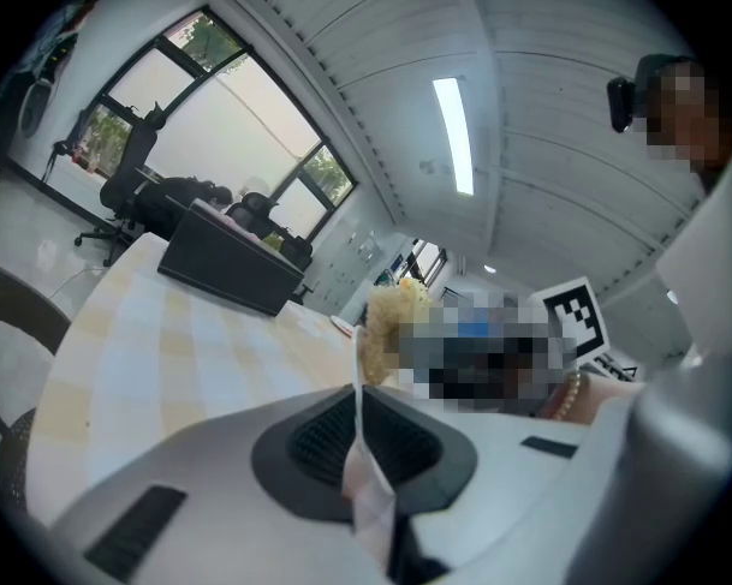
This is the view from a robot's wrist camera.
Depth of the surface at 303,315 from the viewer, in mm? Roughly 450 mm from the viewpoint.
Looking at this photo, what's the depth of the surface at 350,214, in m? 2.718 m from the camera.
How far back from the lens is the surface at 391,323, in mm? Estimated at 177 mm.
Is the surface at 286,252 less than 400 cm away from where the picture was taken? yes
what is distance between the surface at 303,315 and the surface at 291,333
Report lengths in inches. Close to 6.0 in.
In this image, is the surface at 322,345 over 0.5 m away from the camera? no
